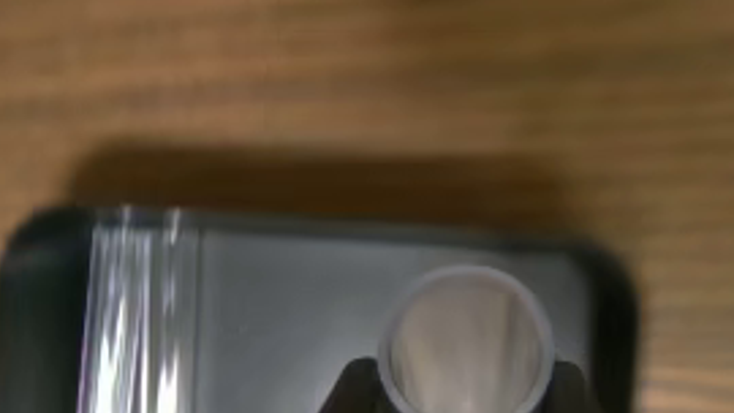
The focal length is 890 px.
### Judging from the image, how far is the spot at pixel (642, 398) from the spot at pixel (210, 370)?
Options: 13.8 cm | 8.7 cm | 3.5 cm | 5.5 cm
13.8 cm

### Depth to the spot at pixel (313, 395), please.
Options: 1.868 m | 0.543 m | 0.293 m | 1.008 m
0.293 m

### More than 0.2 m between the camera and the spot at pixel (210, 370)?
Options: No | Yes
Yes

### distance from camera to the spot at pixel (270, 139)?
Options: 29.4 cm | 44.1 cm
29.4 cm

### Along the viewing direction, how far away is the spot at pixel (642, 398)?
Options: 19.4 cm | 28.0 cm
28.0 cm

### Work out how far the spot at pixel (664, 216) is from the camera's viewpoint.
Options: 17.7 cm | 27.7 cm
27.7 cm

